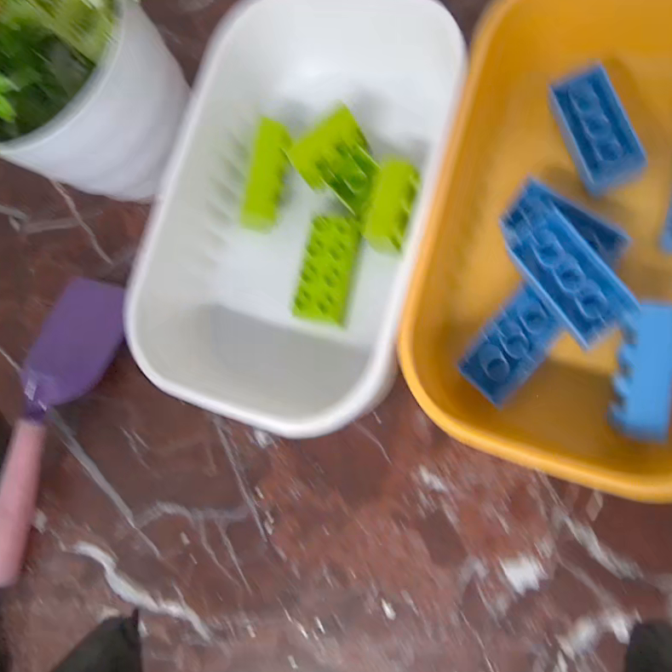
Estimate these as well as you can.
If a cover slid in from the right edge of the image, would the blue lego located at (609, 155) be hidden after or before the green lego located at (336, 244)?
before

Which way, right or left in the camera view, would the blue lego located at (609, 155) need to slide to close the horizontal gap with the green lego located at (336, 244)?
left

